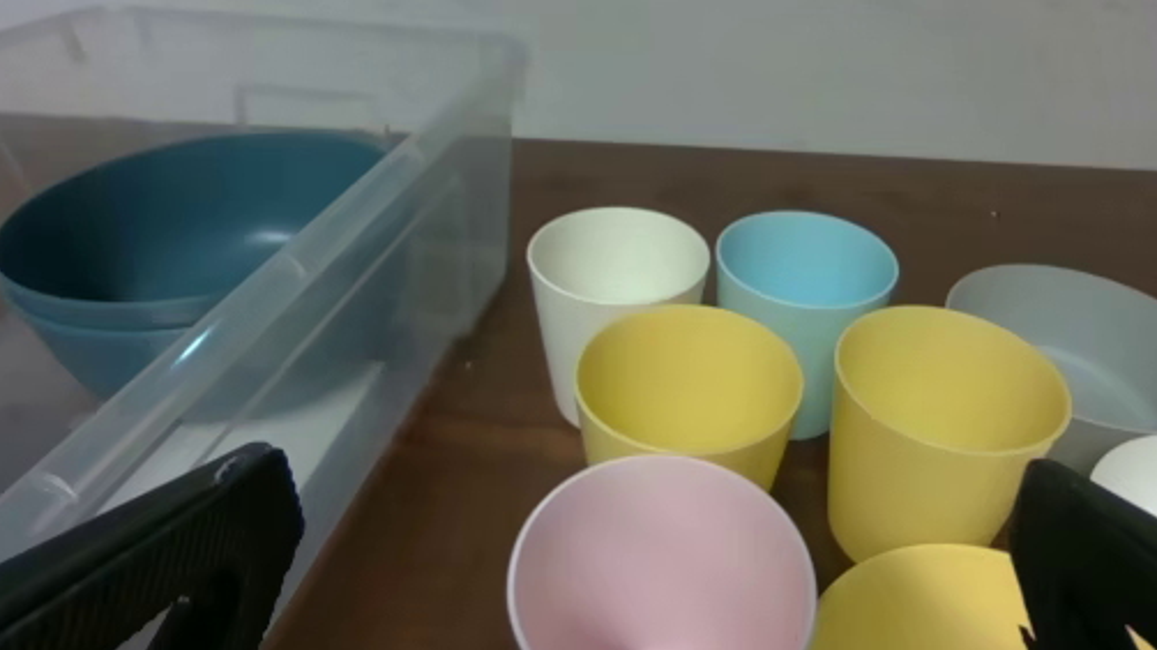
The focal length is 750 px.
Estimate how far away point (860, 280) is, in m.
0.33
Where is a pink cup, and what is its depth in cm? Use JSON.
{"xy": [662, 568], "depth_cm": 23.0}
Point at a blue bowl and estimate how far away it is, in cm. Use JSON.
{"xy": [125, 252], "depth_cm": 36.0}
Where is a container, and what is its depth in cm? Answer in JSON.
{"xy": [67, 462], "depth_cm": 13.9}
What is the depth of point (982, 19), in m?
0.55
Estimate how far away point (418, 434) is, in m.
0.34
